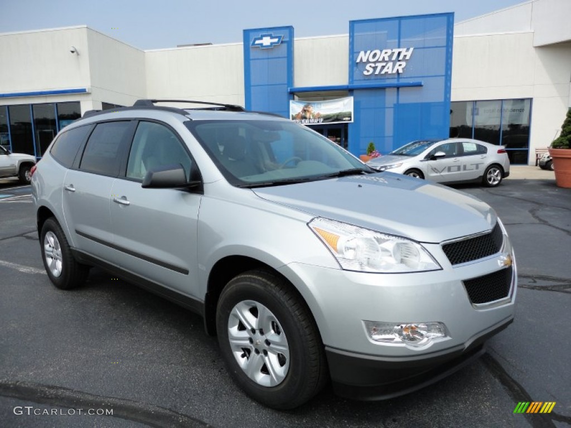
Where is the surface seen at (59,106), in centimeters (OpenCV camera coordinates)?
(-1077, -514, 2100)

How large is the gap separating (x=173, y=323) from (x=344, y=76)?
1972 centimetres

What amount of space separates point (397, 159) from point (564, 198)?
423 centimetres

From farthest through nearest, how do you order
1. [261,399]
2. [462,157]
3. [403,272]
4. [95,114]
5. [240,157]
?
1. [462,157]
2. [95,114]
3. [240,157]
4. [261,399]
5. [403,272]

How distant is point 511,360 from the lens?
3.16 metres

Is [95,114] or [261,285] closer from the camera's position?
[261,285]

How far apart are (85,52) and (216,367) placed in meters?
20.5

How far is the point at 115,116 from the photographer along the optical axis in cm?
409

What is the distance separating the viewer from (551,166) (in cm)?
1916

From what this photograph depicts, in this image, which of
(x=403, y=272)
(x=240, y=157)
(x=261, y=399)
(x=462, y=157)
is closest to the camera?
(x=403, y=272)

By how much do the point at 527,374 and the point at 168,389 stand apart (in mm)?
2395

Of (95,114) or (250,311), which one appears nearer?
(250,311)

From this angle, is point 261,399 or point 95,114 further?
point 95,114

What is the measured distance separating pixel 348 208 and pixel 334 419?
1216 mm

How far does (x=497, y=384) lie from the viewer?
9.38 feet

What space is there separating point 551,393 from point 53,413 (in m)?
3.05

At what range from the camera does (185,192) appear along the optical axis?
3.05 meters

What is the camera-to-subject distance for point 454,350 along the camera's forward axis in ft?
7.36

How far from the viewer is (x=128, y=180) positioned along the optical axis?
142 inches

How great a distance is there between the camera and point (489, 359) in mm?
3164

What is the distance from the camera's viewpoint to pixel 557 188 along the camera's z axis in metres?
12.7

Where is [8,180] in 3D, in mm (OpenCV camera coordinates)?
(-11126, -1331, 17688)

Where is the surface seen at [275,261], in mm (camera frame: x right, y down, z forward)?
(-53, 255, 2389)
